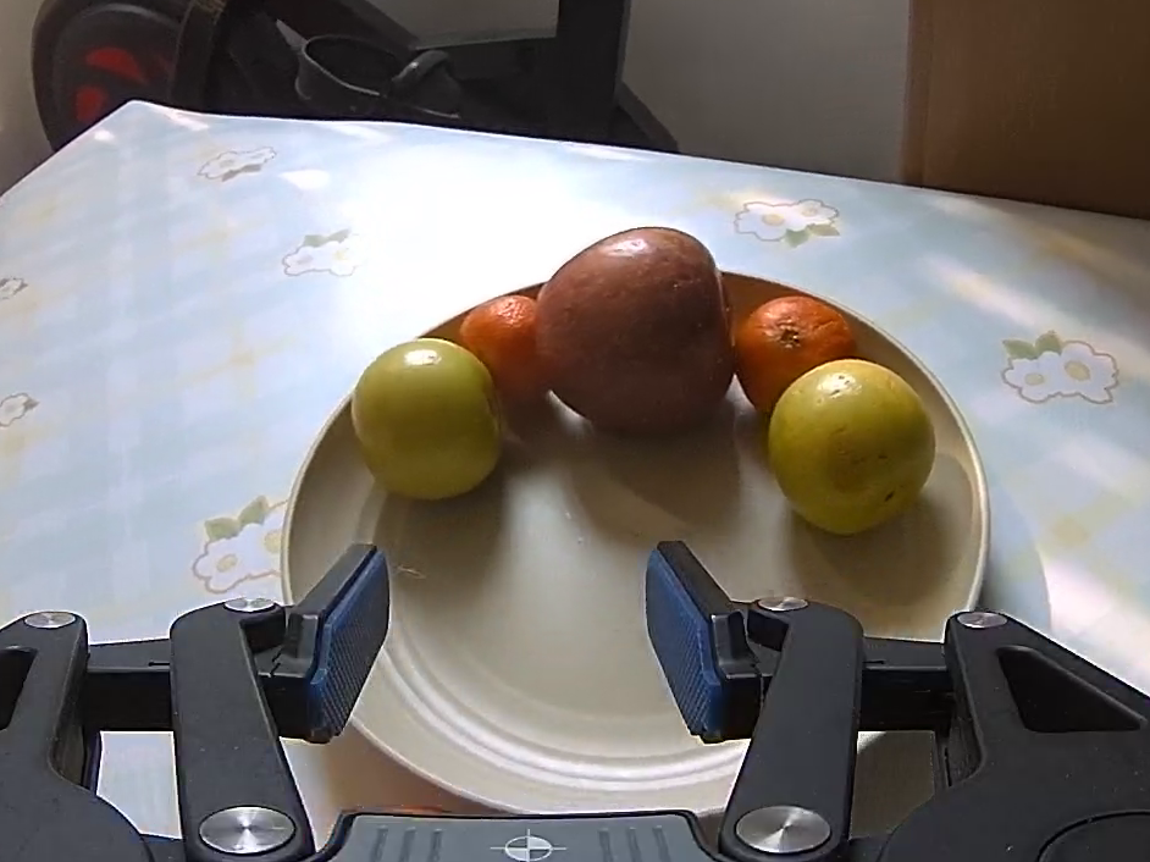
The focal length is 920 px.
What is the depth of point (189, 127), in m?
0.566
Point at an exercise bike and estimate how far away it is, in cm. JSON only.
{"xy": [182, 5], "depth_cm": 89.2}
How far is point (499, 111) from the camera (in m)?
0.849
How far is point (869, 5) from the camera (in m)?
0.912
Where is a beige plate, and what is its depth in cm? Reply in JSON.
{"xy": [514, 683], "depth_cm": 22.9}
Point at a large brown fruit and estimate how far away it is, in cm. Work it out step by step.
Position in the image: (636, 352)
Edges: (620, 233), (644, 433)
Apparent span = sqrt((644 - 620)^2 + (433 - 233)^2) = 201 px
Physical span: about 5.8 cm
Distance from the camera = focal length * physical span / apparent span = 920 * 5.8 / 201 = 26.5 cm
